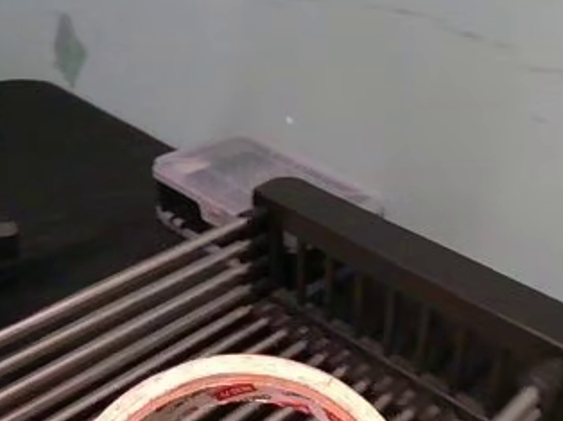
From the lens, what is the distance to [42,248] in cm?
54.3

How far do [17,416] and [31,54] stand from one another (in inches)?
25.44

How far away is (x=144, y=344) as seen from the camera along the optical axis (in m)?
0.40

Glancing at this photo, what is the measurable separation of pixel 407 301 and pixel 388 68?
0.16 m

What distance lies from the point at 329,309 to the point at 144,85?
384 mm

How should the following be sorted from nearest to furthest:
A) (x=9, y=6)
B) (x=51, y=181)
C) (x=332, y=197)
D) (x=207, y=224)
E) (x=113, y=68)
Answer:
(x=332, y=197) < (x=207, y=224) < (x=51, y=181) < (x=113, y=68) < (x=9, y=6)

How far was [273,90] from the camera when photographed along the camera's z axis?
56.1cm

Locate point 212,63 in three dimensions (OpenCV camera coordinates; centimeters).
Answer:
(-5.5, -12.1, 61.3)

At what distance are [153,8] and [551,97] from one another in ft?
1.31

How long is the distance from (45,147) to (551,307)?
527 mm

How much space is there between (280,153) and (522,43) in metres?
0.24

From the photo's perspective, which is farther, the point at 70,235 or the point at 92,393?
the point at 70,235

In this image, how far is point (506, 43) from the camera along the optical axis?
0.38 meters

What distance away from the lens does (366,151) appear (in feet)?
1.64

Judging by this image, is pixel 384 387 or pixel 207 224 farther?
pixel 207 224

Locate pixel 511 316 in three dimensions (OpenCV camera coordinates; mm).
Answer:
(105, 48, 311)

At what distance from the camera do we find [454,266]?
1.142ft

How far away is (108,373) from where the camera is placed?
1.270ft

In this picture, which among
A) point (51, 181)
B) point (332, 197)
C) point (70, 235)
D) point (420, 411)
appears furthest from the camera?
point (51, 181)

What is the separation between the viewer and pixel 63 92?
0.84 metres

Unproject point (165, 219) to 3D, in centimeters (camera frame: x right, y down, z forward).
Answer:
(-8.7, 0.8, 56.0)

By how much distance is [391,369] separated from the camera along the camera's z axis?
38.3cm

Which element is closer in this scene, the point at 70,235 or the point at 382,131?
the point at 382,131
